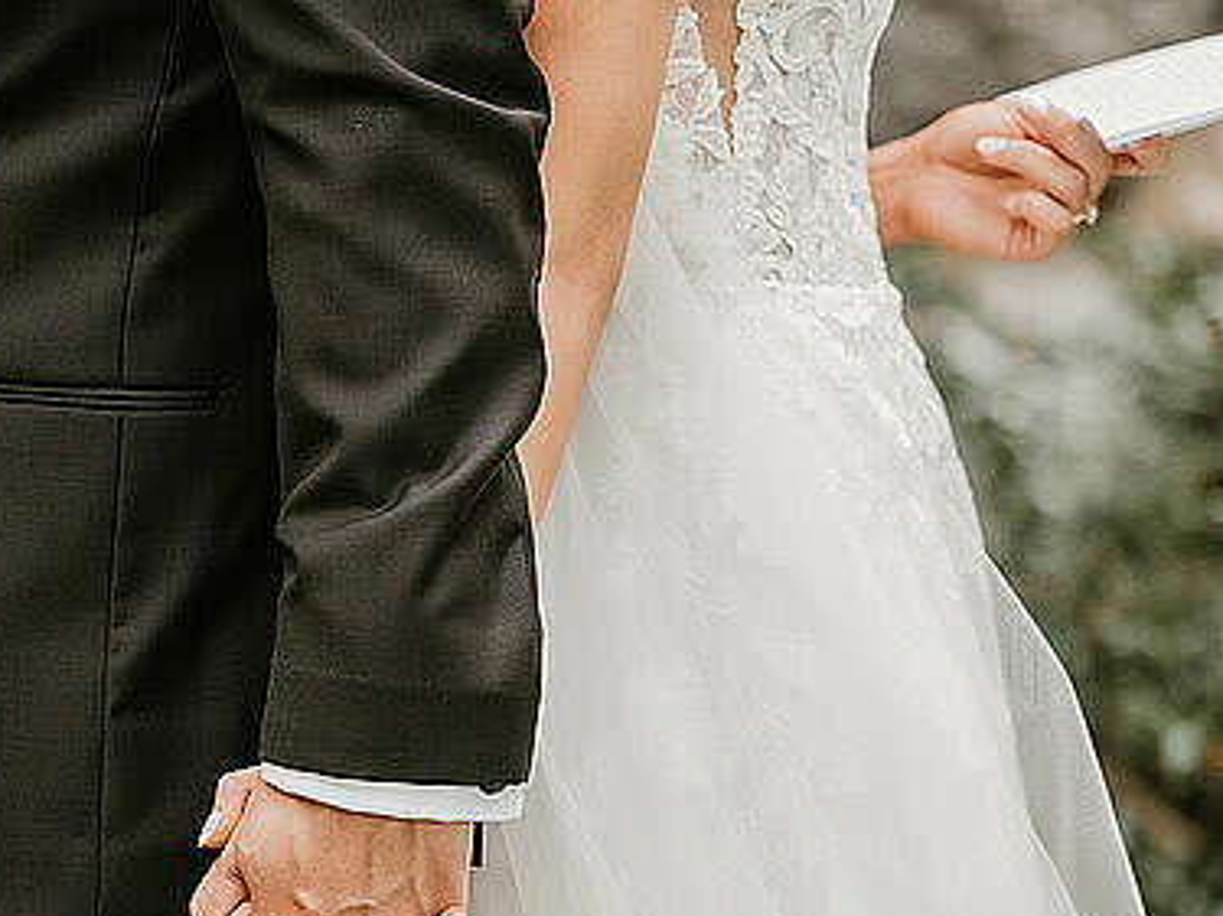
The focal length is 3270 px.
Depth reading at the white dress shirt cuff @ (402,797)?
A) 126 centimeters
B) 69 centimeters
C) 230 centimeters
A) 126 centimeters

Looking at this photo, what's the depth of the surface at (565,881)?
A) 142 centimeters
B) 96 centimeters
C) 65 centimeters
D) 210 centimeters
A) 142 centimeters

Give the depth of the surface at (797,122) relative to the camera.
A) 79 centimeters
B) 150 centimeters
C) 286 centimeters
D) 42 centimeters
B) 150 centimeters

How far is the surface at (242,493) from where the picture was taken?
A) 635 centimeters
B) 292 centimeters
C) 1380 centimeters
D) 134 centimeters
D) 134 centimeters

In the actual world, the surface at (565,881) is how far from the white dress shirt cuff @ (402,797)?
A) 11 centimeters
B) 6 centimeters
C) 32 centimeters
D) 19 centimeters
D) 19 centimeters

Based on this photo, what's the distance between the surface at (797,122) and the surface at (242,493)?
A) 178 centimeters
B) 34 centimeters
C) 59 centimeters
D) 103 centimeters
B) 34 centimeters

